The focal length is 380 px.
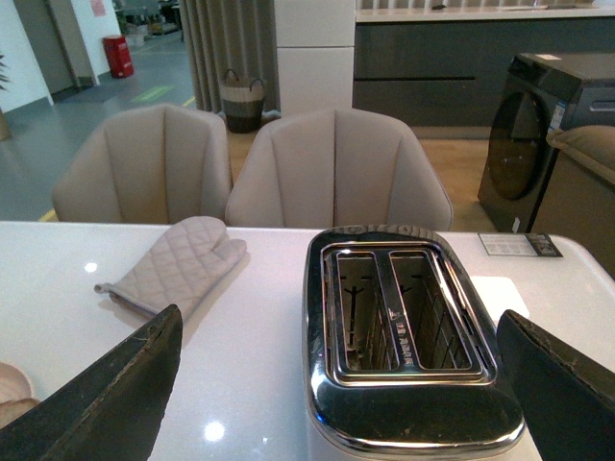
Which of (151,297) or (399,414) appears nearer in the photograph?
(399,414)

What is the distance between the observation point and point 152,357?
0.082 metres

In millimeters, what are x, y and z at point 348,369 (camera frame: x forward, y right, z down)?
(275, 29, 97)

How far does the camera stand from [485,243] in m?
0.733

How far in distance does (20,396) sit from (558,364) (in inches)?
21.16

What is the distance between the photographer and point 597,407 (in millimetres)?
69

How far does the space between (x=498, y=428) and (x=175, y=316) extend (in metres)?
0.229

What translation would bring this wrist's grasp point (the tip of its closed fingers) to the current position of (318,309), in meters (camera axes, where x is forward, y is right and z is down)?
(0.224, 0.002, 0.041)

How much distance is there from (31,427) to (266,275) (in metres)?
0.604

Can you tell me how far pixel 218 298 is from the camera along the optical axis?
613mm

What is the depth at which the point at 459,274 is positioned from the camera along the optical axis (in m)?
0.364

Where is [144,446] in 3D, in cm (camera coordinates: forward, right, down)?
(8.2, -3.5, 4.5)

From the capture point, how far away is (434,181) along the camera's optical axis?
2.796 ft

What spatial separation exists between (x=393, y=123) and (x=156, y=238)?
0.586m

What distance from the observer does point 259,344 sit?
537 mm

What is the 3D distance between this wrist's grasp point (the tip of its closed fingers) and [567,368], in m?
0.051

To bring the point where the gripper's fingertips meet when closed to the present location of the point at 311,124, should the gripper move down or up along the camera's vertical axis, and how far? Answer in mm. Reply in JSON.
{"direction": "up", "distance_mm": 278}

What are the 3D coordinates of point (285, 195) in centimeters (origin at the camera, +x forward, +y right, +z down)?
(90.1, -5.1, -9.3)

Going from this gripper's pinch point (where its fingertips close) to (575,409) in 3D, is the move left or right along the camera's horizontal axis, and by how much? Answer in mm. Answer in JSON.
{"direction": "right", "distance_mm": 44}

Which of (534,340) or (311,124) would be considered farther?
(311,124)

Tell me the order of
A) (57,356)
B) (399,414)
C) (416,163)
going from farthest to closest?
(416,163), (57,356), (399,414)

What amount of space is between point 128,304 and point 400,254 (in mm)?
414

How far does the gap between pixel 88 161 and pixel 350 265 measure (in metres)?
0.821

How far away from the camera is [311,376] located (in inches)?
10.72

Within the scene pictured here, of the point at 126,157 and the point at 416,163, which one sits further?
the point at 126,157

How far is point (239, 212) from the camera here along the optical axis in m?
0.836

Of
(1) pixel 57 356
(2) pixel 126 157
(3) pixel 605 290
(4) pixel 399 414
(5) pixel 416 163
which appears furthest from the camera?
(2) pixel 126 157
